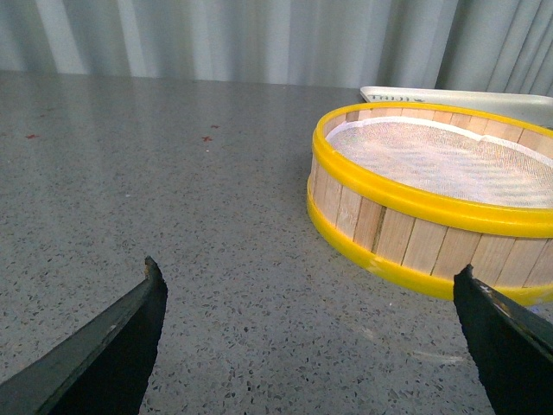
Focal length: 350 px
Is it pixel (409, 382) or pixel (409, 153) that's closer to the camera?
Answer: Looking at pixel (409, 382) and pixel (409, 153), the camera sits closer to pixel (409, 382).
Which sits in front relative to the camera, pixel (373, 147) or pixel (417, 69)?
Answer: In this photo, of pixel (373, 147) and pixel (417, 69), the one closer to the camera is pixel (373, 147).
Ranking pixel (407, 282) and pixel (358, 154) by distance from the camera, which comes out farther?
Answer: Comparing pixel (358, 154) and pixel (407, 282), the more distant object is pixel (358, 154).
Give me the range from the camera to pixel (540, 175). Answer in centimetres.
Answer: In camera coordinates, pixel (540, 175) has a depth of 30.1cm.
